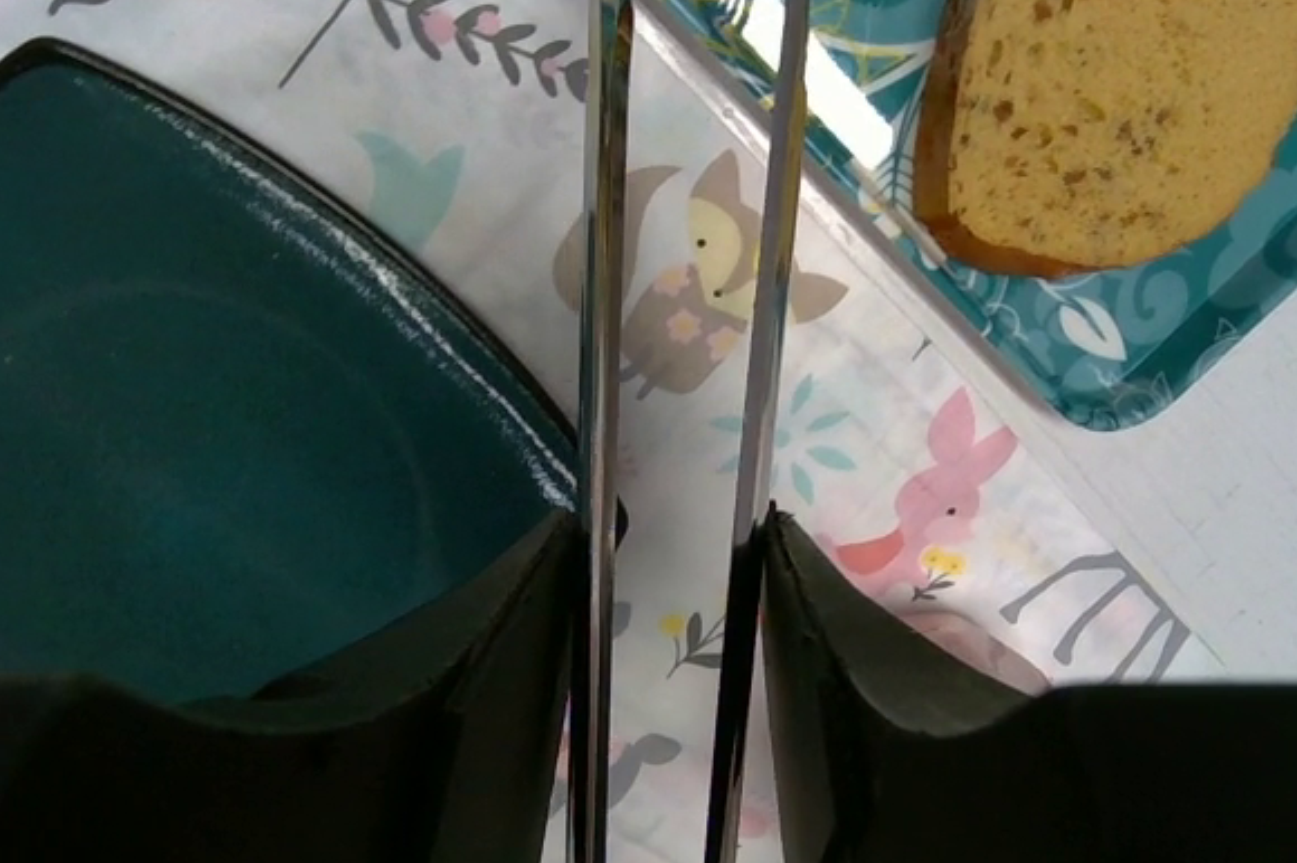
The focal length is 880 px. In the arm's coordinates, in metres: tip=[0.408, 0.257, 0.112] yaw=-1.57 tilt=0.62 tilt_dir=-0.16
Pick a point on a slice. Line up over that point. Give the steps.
Slice: pixel (1116, 88)
Going straight down, the gripper lands at: (645, 400)
Offset right in the image ≈ 0.107 m
Offset up in the image ≈ 0.079 m
Image right, in the arm's axes = (cos(yaw), sin(yaw)) = (cos(-1.57), sin(-1.57)) = (0.001, -1.000)
Image up, in the arm's axes = (-sin(yaw), cos(yaw)) = (1.000, 0.001)
Move = offset right × image right + offset up × image up = 0.107 × (0.001, -1.000) + 0.079 × (1.000, 0.001) = (0.079, -0.107) m
Goal = tip + move = (0.408, 0.257) + (0.079, -0.107) = (0.487, 0.150) m
Distance to move = √(0.079² + (-0.107)²) = 0.133 m
Lined up to begin with (within 0.02 m)? 0.133 ≥ 0.02, so no
